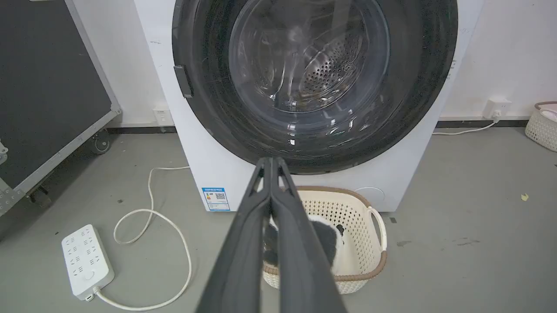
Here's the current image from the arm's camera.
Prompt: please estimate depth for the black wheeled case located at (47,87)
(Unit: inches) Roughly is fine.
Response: Approximately 29 in

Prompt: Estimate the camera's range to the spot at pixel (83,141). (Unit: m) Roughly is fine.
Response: Approximately 0.90 m

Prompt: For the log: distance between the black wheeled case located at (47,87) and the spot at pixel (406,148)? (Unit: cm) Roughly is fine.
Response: Approximately 121 cm

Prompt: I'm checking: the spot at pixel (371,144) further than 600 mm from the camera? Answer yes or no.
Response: No

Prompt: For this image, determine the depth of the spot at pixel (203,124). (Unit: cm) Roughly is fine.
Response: Approximately 47 cm

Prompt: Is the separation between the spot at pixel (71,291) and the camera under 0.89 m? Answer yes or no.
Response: Yes

